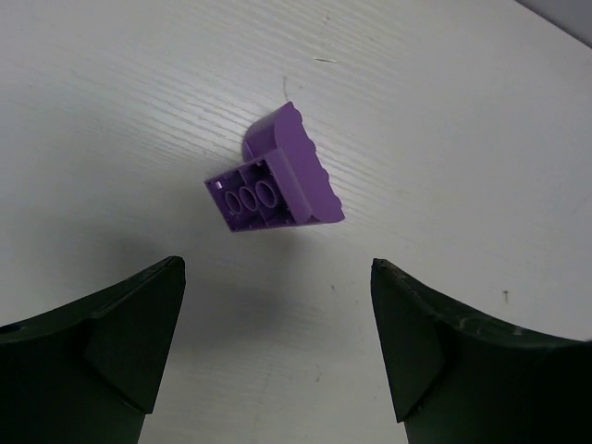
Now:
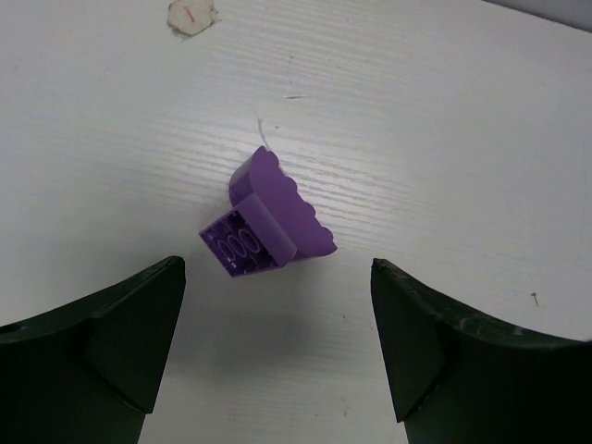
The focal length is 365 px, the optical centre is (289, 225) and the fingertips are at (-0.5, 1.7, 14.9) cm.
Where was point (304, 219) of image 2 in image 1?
[319, 183]
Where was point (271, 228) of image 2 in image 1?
[290, 183]
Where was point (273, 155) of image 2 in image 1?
[298, 114]
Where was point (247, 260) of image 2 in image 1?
[254, 215]
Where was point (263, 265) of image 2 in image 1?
[276, 220]
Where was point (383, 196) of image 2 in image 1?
[388, 175]
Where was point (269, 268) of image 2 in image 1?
[283, 225]
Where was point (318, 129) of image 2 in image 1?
[340, 97]
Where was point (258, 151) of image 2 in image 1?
[285, 106]
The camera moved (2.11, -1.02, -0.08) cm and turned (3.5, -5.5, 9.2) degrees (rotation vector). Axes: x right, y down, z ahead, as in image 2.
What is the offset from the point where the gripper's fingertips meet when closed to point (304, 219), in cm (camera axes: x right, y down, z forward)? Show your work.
In image 1: (319, 183)
Lens distortion: small
With the camera's turn undone = (319, 183) rotated by (-3.5, 5.5, -9.2) degrees = (349, 198)
Parallax in x = 349 − 304 = 45 px
Pixels from centre = 349 − 289 = 60 px
Depth = (focal length × move right − pixels from centre × move ahead) ÷ parallax = (365 × 2.11 − 60 × (-0.08)) ÷ 45 = (770.15 − (-4.8)) ÷ 45 = 774.95 ÷ 45 = 17.2 cm
Right of the camera = (x − centre x) × depth ÷ focal length = (304 − 289) × 17.2 ÷ 365 = 0.7 cm
Down from the camera = (y − centre y) × depth ÷ focal length = (219 − 225) × 17.2 ÷ 365 = -0.3 cm
From the fingertips = (right, down, depth) − fingertips = (0.7, -0.3, 17.2) − (-0.5, 1.7, 14.9) = (1.2, -2.0, 2.3) cm
Between the fingers? no
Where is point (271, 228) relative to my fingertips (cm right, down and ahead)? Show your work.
In image 1: (290, 183)
Lens distortion: small
With the camera's turn undone = (290, 183) rotated by (-3.5, 5.5, -9.2) degrees = (320, 203)
Parallax in x = 320 − 271 = 49 px
Pixels from centre = 320 − 289 = 31 px
Depth = (focal length × move right − pixels from centre × move ahead) ÷ parallax = (365 × 2.11 − 31 × (-0.08)) ÷ 49 = (770.15 − (-2.48)) ÷ 49 = 772.63 ÷ 49 = 15.8 cm
Right of the camera = (x − centre x) × depth ÷ focal length = (271 − 289) × 15.8 ÷ 365 = -0.8 cm
Down from the camera = (y − centre y) × depth ÷ focal length = (228 − 225) × 15.8 ÷ 365 = 0.1 cm
From the fingertips = (right, down, depth) − fingertips = (-0.8, 0.1, 15.8) − (-0.5, 1.7, 14.9) = (-0.3, -1.6, 0.9) cm
Between the fingers? no
